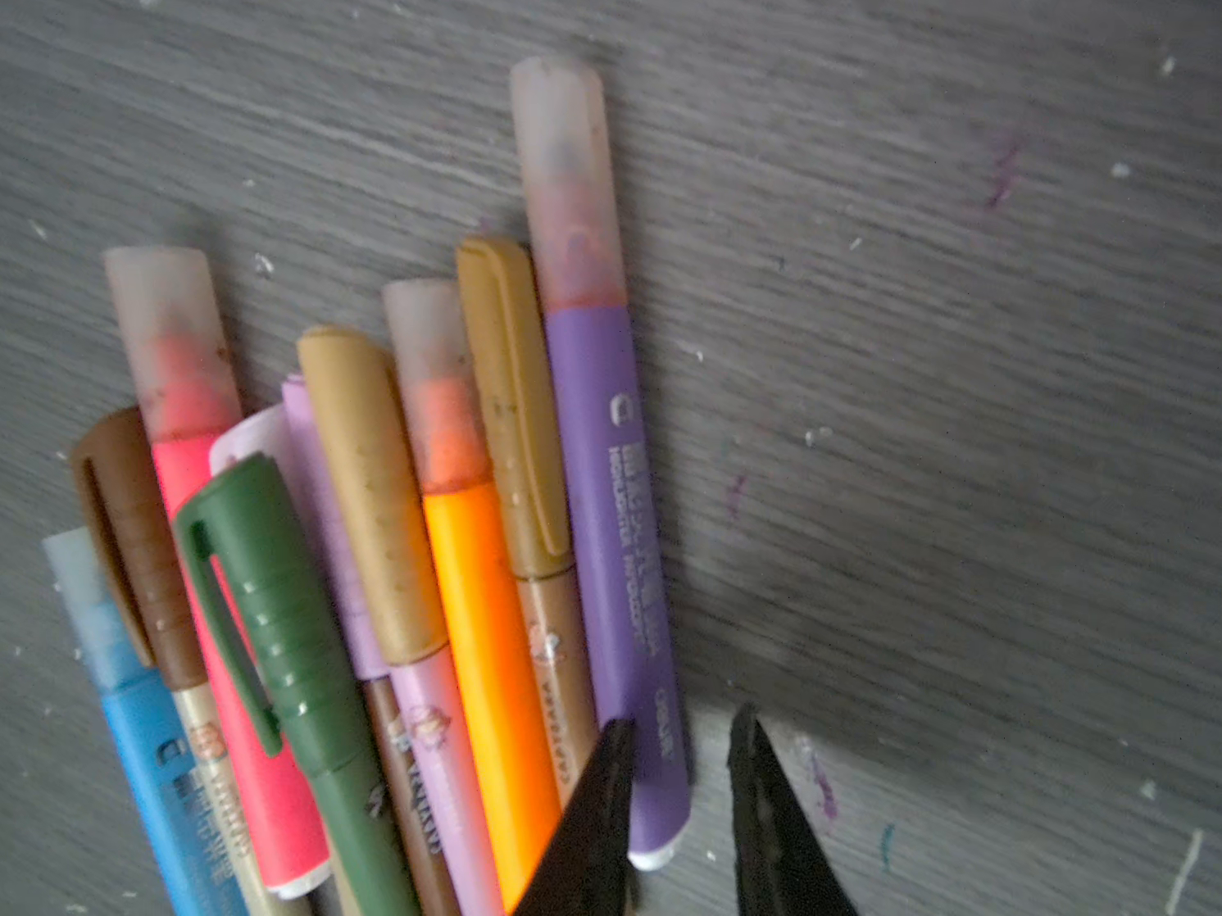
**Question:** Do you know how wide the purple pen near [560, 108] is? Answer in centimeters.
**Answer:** Probably around 1.4 centimeters.

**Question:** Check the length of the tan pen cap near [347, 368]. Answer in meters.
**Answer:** I'd put the tan pen cap near [347, 368] at 0.059 meters.

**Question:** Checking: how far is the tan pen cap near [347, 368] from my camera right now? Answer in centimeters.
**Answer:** Roughly 9.8 centimeters.

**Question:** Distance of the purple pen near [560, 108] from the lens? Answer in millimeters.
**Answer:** About 91 millimeters from the camera.

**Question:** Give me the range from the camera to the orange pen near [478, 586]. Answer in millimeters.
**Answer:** Approximately 102 millimeters.

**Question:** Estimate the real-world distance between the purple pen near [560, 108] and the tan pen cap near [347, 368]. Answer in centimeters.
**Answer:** Best guess: 5.6 centimeters.

